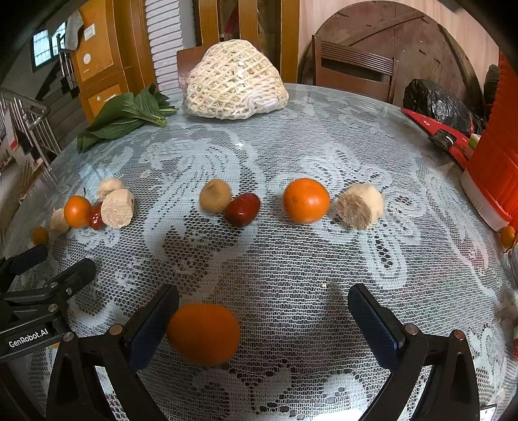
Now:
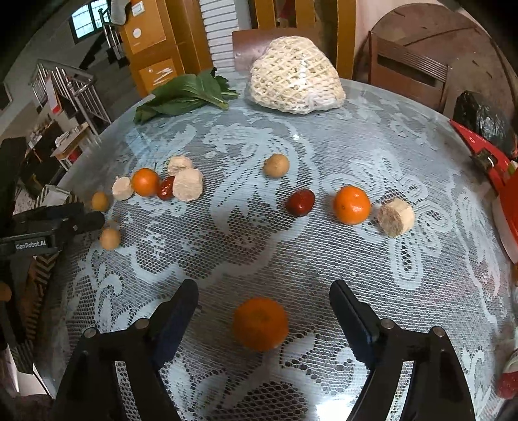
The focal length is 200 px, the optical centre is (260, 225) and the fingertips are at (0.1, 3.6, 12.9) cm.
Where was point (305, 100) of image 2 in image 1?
[245, 103]
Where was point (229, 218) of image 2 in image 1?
[164, 241]
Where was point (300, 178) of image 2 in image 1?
[243, 184]
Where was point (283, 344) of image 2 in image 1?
[252, 387]
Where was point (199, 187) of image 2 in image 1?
[128, 209]
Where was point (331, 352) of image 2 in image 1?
[315, 385]
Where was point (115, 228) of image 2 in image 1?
[55, 267]
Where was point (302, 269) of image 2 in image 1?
[257, 291]
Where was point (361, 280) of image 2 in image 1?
[334, 291]
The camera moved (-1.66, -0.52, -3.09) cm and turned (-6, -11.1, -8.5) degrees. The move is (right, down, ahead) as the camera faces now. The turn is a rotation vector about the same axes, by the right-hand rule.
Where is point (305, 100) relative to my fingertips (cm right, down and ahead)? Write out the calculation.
Match in image 1: (245, 103)
Lens distortion: too large to triangulate
Depth by eye: about 24.0 cm
Right of the camera: about 6.5 cm
Down from the camera: about -18.0 cm
Offset = (right, down, depth) - fingertips = (6.5, -18.0, 24.0) - (0.1, 3.6, 12.9) = (6.4, -21.6, 11.1) cm
Would closing now pinch that exact spot? no
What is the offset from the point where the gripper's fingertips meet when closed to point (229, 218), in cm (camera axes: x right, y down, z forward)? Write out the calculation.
Match in image 1: (164, 241)
Lens distortion: too large to triangulate
Depth by eye: about 18.5 cm
Right of the camera = (x - centre x) * depth / focal length = (229 - 260) * 18.5 / 200 = -2.9 cm
Down from the camera = (y - centre y) * depth / focal length = (218 - 225) * 18.5 / 200 = -0.6 cm
Offset = (right, down, depth) - fingertips = (-2.9, -0.6, 18.5) - (0.1, 3.6, 12.9) = (-3.0, -4.2, 5.6) cm
Would closing now pinch that exact spot? no
